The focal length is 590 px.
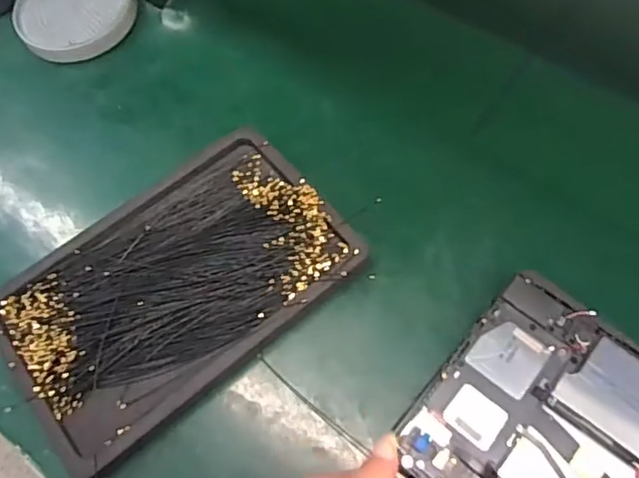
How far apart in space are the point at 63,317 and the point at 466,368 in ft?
0.897

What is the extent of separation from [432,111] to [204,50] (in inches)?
8.49

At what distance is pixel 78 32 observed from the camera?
0.527 m

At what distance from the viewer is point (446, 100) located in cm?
48.8

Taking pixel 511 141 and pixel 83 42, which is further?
pixel 83 42

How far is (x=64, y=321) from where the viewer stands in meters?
0.402

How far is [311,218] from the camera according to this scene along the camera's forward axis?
0.435m

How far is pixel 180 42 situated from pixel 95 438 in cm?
35.0

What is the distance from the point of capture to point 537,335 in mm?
388

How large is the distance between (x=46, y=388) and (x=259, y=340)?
0.467 ft

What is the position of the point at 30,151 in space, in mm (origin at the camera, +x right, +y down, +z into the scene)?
(-242, -73, 485)

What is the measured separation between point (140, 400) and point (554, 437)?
0.862ft

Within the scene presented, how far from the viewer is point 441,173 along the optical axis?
0.467 m

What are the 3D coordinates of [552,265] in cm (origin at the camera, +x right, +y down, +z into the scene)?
(17.1, 1.9, 43.5)

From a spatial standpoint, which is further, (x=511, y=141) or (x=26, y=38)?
(x=26, y=38)

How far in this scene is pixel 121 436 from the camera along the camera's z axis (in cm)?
38.2

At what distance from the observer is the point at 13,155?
1.588 feet

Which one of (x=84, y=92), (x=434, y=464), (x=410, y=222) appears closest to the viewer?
(x=434, y=464)

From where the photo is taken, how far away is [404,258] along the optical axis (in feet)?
1.458

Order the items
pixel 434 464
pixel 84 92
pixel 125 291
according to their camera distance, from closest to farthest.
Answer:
pixel 434 464 < pixel 125 291 < pixel 84 92

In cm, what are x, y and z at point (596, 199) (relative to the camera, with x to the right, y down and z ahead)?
(21.3, -3.0, 45.5)

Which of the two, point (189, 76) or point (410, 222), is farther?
point (189, 76)

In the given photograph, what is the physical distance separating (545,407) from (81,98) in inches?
17.46
